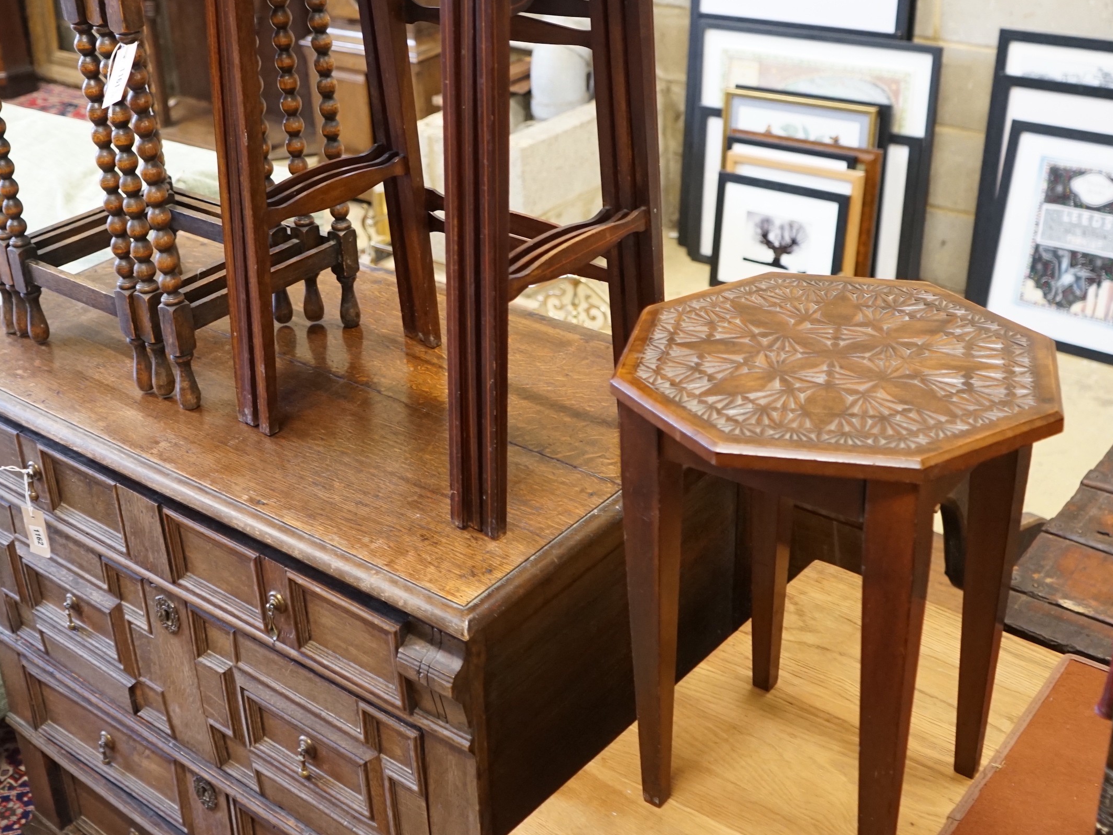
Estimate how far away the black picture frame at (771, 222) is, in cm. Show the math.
Edge pixels: (715, 226), (846, 226)
Actual size: about 33.4 cm
Size in the image = 846 - 715 = 131 px
Focal length: about 1250 px
Distance from the camera = focal length * actual size / size in the image = 1250 * 33.4 / 131 = 318.7 cm
